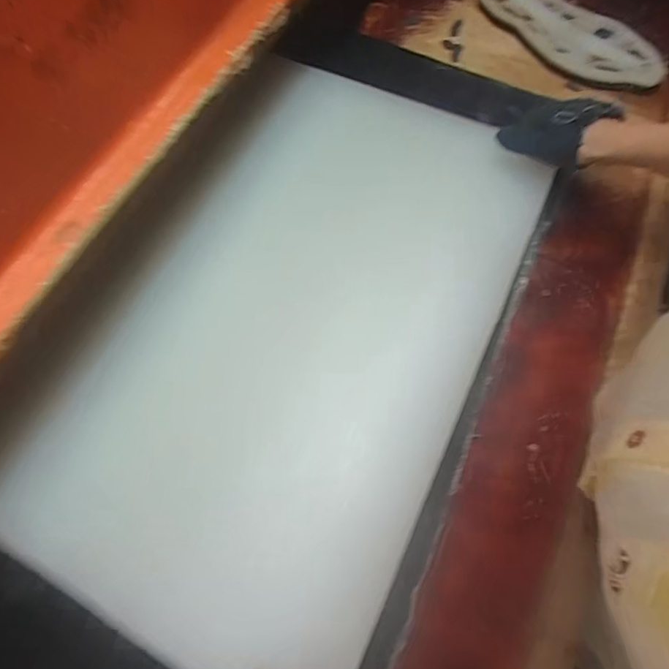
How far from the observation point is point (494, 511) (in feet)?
1.355

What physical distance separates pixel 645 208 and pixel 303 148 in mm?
419

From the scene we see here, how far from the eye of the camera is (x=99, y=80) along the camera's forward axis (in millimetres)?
307

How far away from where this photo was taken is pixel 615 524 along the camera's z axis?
0.786 ft

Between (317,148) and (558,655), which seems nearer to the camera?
(558,655)

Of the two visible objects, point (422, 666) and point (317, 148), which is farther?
point (317, 148)

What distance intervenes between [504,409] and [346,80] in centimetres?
43.7

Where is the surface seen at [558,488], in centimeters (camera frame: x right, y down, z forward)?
(21.1, 14.2, 41.3)

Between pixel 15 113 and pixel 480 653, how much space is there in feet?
1.724

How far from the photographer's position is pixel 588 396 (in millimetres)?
429

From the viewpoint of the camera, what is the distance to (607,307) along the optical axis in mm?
452

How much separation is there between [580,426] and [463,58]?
51.2 centimetres

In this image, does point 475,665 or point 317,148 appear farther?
point 317,148

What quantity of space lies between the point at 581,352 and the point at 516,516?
17.4cm

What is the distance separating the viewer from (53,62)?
274mm

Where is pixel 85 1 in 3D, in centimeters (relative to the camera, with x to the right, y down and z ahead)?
(-16.3, -22.0, 27.4)

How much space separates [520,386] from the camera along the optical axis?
1.450 feet

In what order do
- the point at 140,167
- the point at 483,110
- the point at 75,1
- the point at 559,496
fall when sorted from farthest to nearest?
the point at 483,110
the point at 559,496
the point at 140,167
the point at 75,1

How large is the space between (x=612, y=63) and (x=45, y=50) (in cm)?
63.8

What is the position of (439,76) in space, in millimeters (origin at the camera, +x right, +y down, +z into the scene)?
(149, -364, 576)

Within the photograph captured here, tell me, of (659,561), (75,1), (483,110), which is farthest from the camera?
(483,110)

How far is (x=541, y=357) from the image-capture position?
0.447m

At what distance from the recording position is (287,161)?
55.8 cm
